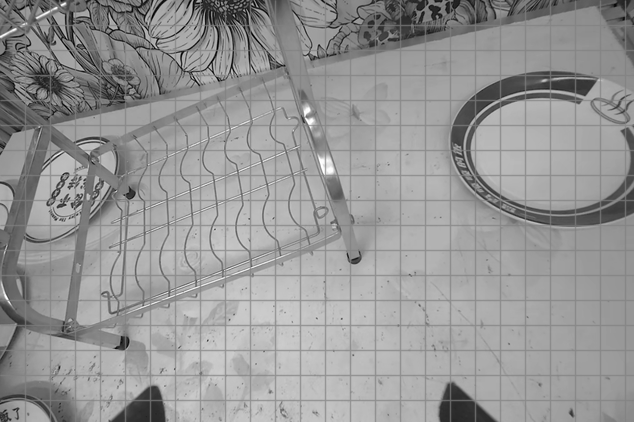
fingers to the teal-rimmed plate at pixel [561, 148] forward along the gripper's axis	11.1 inches
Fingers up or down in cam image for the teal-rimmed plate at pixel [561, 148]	up
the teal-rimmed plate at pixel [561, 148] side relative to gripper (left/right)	right
